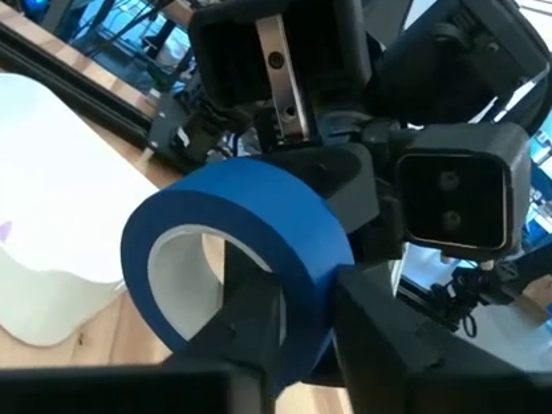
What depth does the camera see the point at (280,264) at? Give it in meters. 0.10 meters
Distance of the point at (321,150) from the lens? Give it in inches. 6 inches
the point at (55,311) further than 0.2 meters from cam yes
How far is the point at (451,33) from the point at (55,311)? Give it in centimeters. 28 centimeters
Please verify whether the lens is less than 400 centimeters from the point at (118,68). yes
